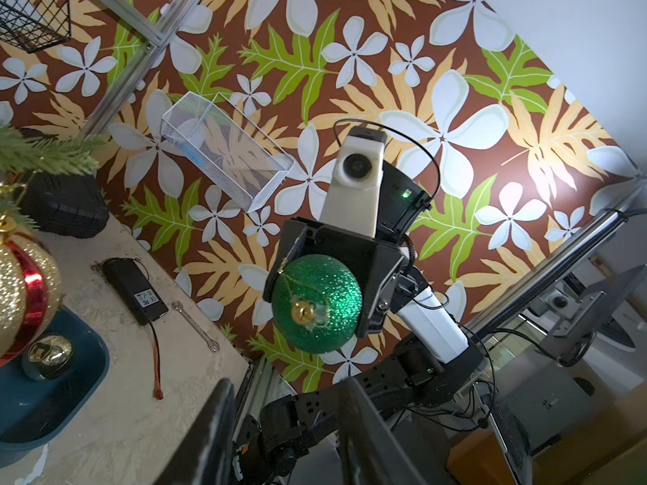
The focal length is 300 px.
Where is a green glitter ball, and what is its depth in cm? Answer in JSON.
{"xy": [316, 301], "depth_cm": 16.8}
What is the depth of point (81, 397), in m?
0.366
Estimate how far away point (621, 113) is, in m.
0.644
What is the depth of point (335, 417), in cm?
48.9
